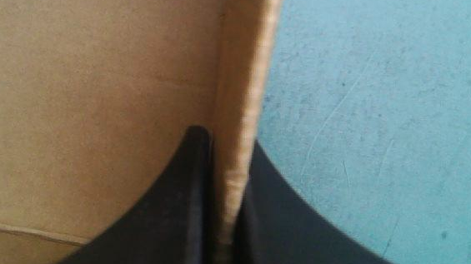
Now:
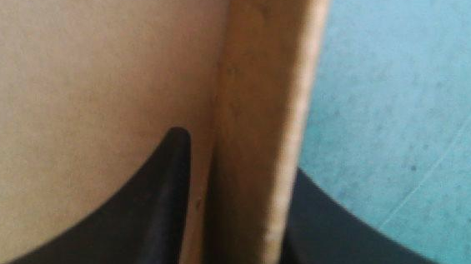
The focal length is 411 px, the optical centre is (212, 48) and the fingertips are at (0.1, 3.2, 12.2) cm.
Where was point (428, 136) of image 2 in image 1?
[350, 65]
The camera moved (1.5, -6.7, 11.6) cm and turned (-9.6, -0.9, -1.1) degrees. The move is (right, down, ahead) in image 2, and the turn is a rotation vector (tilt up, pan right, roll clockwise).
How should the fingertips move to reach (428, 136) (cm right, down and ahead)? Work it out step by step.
In image 1: (350, 65)
Lens distortion: small
Without the rotation = (350, 65) rotated by (9.6, 0.9, 1.1) degrees = (358, -1)
Shift in y = -1 − 136 = -137 px
Pixels from centre = -1 − 48 = -49 px
Depth = (focal length × move down − pixels from centre × move ahead) / shift = (411 × (-6.7) − (-49) × 11.6) / (-137) = (-2753.7 − (-568.4)) / (-137) = -2185.3 / (-137) = 16.0 cm
Right of the camera = (x − centre x) × depth / focal length = (428 − 212) × 16.0 / 411 = 8.4 cm
Down from the camera = (y − centre y) × depth / focal length = (136 − 48) × 16.0 / 411 = 3.4 cm
Offset = (right, down, depth) − fingertips = (8.4, 3.4, 16.0) − (0.1, 3.2, 12.2) = (8.3, 0.2, 3.8) cm
If I closed now, would that point be between the fingertips? no
